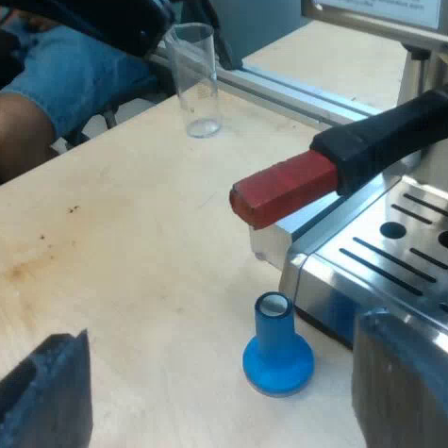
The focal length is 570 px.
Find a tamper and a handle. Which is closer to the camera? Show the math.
Tamper: pixel (276, 359), depth ≈ 39.2 cm
Handle: pixel (391, 132), depth ≈ 27.6 cm
Compare the depths: 27.6 < 39.2
Closer to the camera: handle
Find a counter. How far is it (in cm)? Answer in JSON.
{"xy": [117, 250], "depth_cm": 53.5}
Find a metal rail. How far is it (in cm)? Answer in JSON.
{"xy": [306, 101], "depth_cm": 63.7}
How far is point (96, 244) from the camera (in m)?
0.55
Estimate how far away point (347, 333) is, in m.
0.41
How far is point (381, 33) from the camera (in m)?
0.28
